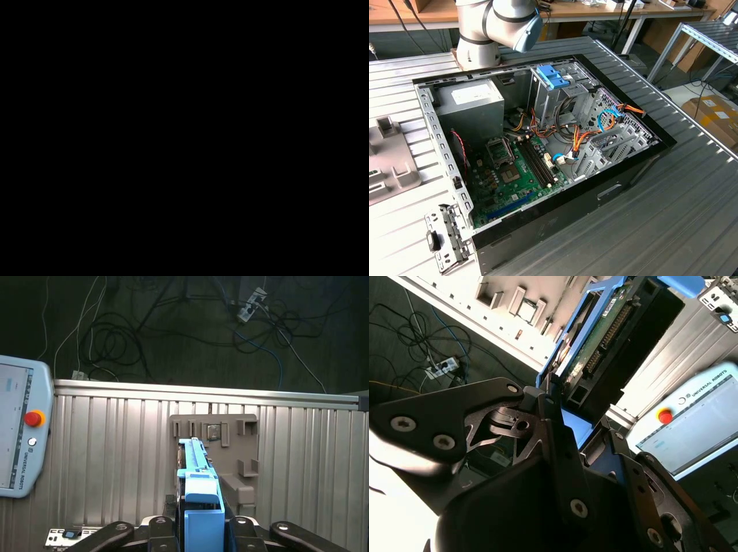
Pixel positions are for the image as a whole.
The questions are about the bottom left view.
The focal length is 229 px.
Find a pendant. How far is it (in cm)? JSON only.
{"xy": [18, 437], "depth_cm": 48.2}
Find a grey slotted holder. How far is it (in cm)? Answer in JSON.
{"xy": [224, 443], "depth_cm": 52.8}
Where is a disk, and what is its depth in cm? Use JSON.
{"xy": [199, 491], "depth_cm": 11.2}
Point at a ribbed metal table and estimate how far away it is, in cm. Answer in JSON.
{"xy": [115, 448], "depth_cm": 52.5}
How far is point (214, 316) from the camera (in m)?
1.384
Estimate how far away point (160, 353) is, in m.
1.366
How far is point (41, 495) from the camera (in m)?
0.512
